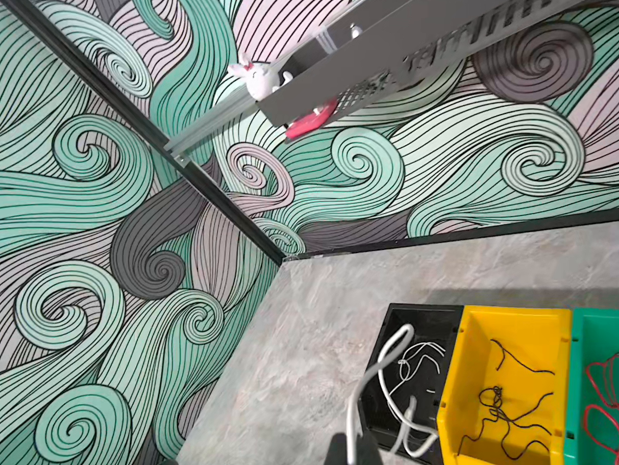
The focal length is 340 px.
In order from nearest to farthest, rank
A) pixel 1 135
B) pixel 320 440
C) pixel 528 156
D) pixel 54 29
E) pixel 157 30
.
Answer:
pixel 528 156 → pixel 320 440 → pixel 157 30 → pixel 1 135 → pixel 54 29

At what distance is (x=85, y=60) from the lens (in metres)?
0.80

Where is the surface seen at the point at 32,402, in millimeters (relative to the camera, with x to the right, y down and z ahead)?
(-499, 293, 680)

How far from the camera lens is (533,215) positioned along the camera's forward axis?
1.810ft

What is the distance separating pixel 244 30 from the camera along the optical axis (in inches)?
22.56

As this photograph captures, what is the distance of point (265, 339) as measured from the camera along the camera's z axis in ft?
2.68

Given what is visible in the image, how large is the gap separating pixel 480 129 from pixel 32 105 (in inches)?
32.50

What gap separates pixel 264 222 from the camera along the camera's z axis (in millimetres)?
979

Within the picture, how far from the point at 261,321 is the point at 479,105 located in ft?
2.16

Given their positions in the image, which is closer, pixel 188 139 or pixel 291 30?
pixel 291 30

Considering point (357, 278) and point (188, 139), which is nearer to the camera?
point (357, 278)

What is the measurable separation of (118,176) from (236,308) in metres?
0.41

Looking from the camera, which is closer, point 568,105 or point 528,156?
point 568,105

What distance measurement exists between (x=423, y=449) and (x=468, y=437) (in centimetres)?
5.6

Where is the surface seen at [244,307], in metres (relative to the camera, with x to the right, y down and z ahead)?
(-0.172, 0.199, 0.980)

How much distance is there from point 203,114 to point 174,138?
5.91 inches

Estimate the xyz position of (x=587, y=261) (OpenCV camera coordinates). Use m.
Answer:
(0.383, 0.038, 0.429)

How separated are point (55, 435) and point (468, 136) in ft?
2.94

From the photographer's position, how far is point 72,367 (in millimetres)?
722

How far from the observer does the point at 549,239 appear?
1.604 feet

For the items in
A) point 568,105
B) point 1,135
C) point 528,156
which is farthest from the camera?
point 1,135

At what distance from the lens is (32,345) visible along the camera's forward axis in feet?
2.27

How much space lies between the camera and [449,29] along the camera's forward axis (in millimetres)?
281
